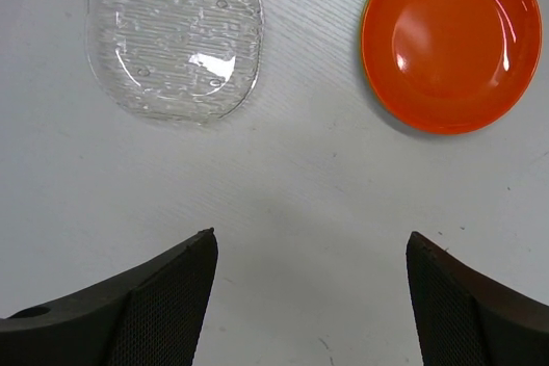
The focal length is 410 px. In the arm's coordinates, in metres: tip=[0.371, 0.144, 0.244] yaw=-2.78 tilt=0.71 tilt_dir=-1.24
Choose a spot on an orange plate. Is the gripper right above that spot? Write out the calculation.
Orange plate: pixel (452, 34)
Going straight down, the gripper lands at: (314, 168)
Error right in the picture ≈ 0.119 m
Error up in the picture ≈ 0.116 m
Picture right, in the arm's axes = (cos(yaw), sin(yaw)) = (cos(-2.78), sin(-2.78)) = (-0.935, -0.354)
Picture up, in the arm's axes = (-sin(yaw), cos(yaw)) = (0.354, -0.935)
Move = error right × picture right + error up × picture up = 0.119 × (-0.935, -0.354) + 0.116 × (0.354, -0.935) = (-0.070, -0.151) m
New position = tip + move = (0.371, 0.144) + (-0.070, -0.151) = (0.301, -0.007) m
Distance to move = √((-0.070)² + (-0.151)²) = 0.166 m
Lined up (within 0.02 m)? 0.166 ≥ 0.02, so no
